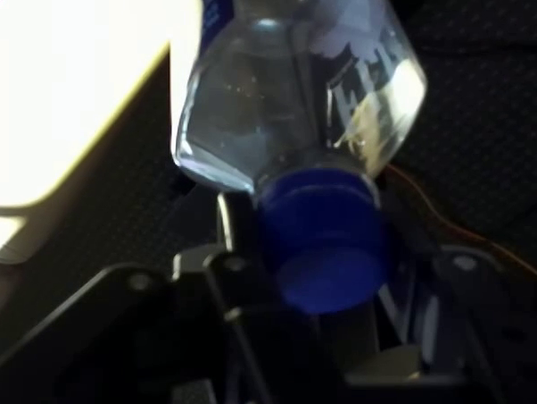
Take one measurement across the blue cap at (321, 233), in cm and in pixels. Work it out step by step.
Actual size ≈ 3.5 cm
Endpoints: (311, 169), (334, 311)
Size in the image = √((334 − 311)² + (311 − 169)²) = 144 px
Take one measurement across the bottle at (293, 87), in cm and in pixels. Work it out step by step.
Actual size ≈ 7.2 cm
Endpoints: (171, 88), (425, 86)
Size in the image = √((425 − 171)² + (88 − 86)²) = 254 px
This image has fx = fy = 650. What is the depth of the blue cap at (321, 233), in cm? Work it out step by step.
Depth = focal length × actual size / size in the image = 650 × 3.5 / 144 = 15.8 cm
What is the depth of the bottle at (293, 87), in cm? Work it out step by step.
Depth = focal length × actual size / size in the image = 650 × 7.2 / 254 = 18.4 cm
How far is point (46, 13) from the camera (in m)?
0.567
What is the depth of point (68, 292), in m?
1.573
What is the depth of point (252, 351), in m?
0.094
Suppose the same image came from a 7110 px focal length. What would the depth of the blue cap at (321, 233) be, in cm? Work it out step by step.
Depth = focal length × actual size / size in the image = 7110 × 3.5 / 144 = 172.8 cm
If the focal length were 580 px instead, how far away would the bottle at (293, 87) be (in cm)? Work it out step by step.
Depth = focal length × actual size / size in the image = 580 × 7.2 / 254 = 16.4 cm
